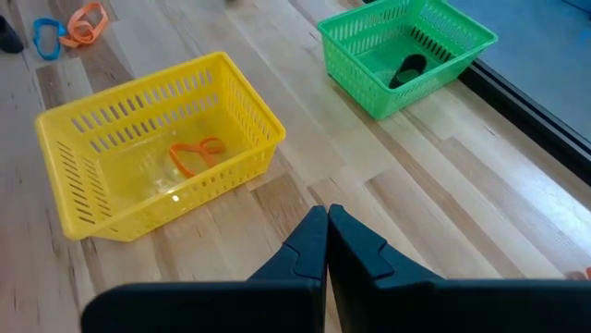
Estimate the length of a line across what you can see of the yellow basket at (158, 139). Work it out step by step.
Real size ≈ 15.3 cm
Edges: (52, 188), (272, 111)
Size in pixels = √((272 - 52)² + (188 - 111)²) = 233 px
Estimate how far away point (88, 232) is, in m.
0.176
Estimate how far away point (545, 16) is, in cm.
199.3
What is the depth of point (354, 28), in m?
0.325
